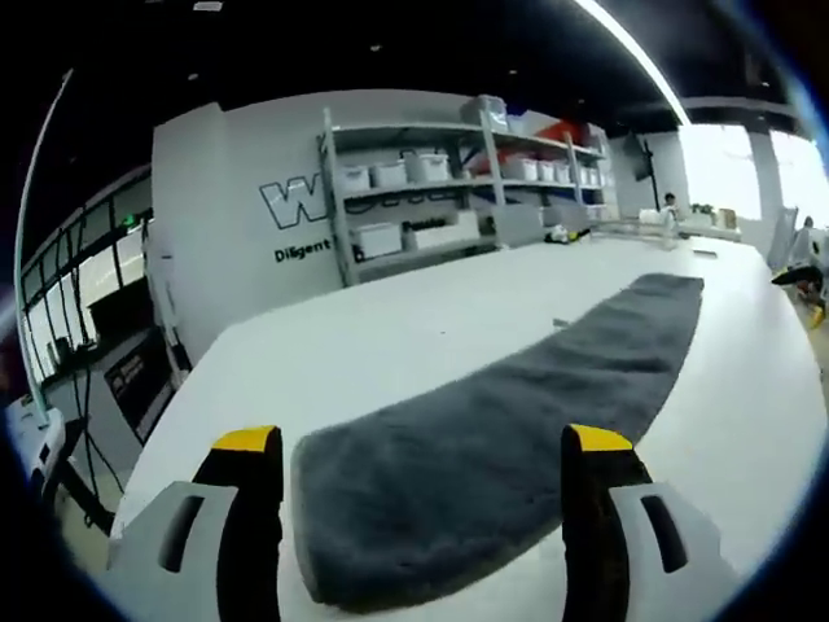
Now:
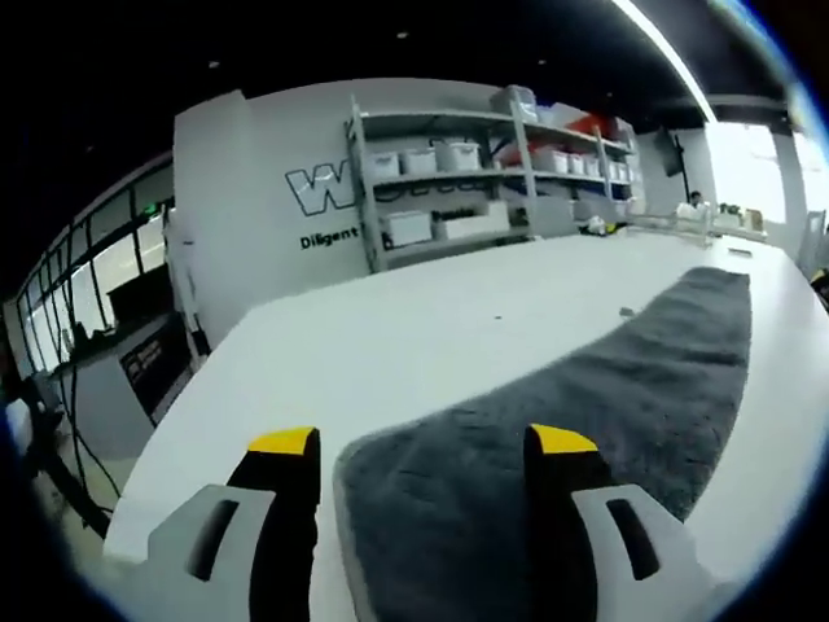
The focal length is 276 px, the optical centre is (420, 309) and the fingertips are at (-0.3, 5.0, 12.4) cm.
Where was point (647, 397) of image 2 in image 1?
[549, 403]
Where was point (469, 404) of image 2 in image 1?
[395, 408]
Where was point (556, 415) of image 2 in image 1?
[462, 417]
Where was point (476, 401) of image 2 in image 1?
[401, 404]
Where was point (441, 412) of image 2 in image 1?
[372, 414]
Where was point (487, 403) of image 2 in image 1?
[409, 407]
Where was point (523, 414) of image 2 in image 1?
[436, 415]
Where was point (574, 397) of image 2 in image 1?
[481, 403]
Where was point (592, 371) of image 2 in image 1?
[505, 380]
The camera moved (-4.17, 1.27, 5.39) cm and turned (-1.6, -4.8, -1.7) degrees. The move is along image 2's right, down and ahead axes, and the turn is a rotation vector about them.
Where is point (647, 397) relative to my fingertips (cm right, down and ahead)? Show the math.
Same point in image 1: (549, 403)
Lens distortion: too large to triangulate
Depth by eye ≈ 14.2 cm
Right of the camera ≈ 16.5 cm
Down from the camera ≈ 6.4 cm
Offset = (right, down, depth) - fingertips = (16.5, 6.4, 14.2) - (-0.3, 5.0, 12.4) = (16.8, 1.4, 1.8) cm
Between the fingers? no
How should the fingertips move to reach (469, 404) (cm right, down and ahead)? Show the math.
Same point in image 1: (395, 408)
Lens distortion: too large to triangulate
Depth by eye ≈ 19.4 cm
Right of the camera ≈ 3.6 cm
Down from the camera ≈ 7.1 cm
Offset = (right, down, depth) - fingertips = (3.6, 7.1, 19.4) - (-0.3, 5.0, 12.4) = (3.9, 2.1, 7.0) cm
Between the fingers? no
